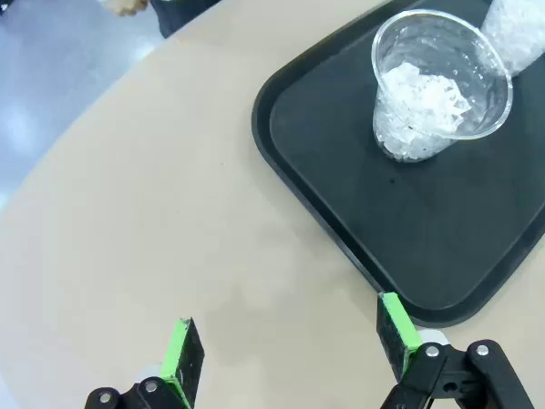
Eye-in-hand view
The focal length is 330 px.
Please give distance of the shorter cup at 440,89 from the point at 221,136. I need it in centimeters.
19.0
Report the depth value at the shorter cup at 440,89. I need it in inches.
8.1
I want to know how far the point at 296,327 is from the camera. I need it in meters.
0.258
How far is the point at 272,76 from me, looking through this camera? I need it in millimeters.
277
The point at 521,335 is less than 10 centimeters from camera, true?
nope
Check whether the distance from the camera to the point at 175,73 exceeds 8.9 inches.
yep
